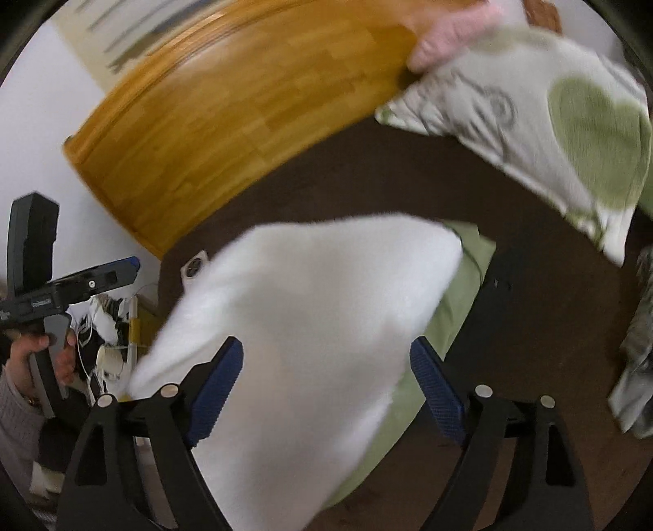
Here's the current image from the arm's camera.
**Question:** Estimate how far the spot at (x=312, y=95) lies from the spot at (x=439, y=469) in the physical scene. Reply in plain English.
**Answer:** The distance is about 76.2 cm.

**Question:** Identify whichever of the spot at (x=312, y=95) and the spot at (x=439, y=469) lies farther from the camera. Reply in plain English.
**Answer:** The spot at (x=312, y=95), it's more distant.

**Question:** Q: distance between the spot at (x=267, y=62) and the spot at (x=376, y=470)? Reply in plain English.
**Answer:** roughly 78.3 cm

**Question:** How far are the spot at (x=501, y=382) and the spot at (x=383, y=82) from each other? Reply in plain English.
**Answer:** About 73.6 cm apart.

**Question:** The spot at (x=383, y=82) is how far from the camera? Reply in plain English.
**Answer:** 54.5 cm or so.

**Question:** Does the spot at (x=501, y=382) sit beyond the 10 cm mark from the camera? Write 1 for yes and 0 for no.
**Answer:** 1

